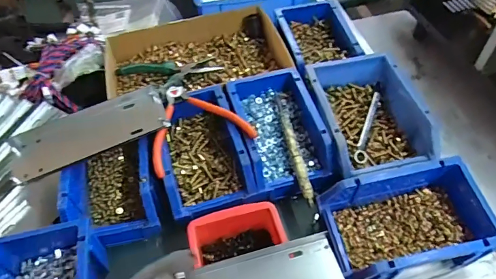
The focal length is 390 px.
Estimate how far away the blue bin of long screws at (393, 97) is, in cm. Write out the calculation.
Edges: (355, 56), (395, 167)
True span across the line of sight ≈ 15.5 cm
Span in the image = √((395 - 355)² + (167 - 56)²) = 118 px
Depth = focal length × true span / span in the image = 390 × 15.5 / 118 = 51.2 cm
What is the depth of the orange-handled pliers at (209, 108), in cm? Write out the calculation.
Edges: (154, 136), (257, 135)
True span across the line of sight ≈ 12.8 cm
Span in the image = √((257 - 154)² + (136 - 135)²) = 103 px
Depth = focal length × true span / span in the image = 390 × 12.8 / 103 = 48.5 cm
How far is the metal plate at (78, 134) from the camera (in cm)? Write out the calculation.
Edges: (12, 162), (162, 101)
True span across the line of sight ≈ 19.6 cm
Span in the image = √((162 - 12)² + (162 - 101)²) = 162 px
Depth = focal length × true span / span in the image = 390 × 19.6 / 162 = 47.2 cm
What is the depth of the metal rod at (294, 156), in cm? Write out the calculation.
Edges: (275, 93), (312, 206)
True span across the line of sight ≈ 15.0 cm
Span in the image = √((312 - 275)² + (206 - 93)²) = 119 px
Depth = focal length × true span / span in the image = 390 × 15.0 / 119 = 49.2 cm
